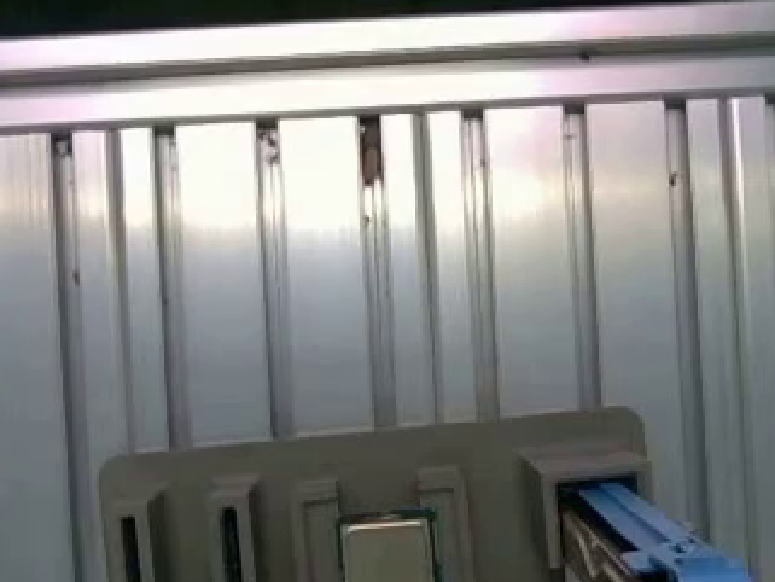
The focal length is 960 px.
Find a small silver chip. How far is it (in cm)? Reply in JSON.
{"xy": [387, 551], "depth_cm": 34.9}
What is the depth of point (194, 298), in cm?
37.0
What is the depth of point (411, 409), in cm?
37.0
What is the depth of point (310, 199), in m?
0.371
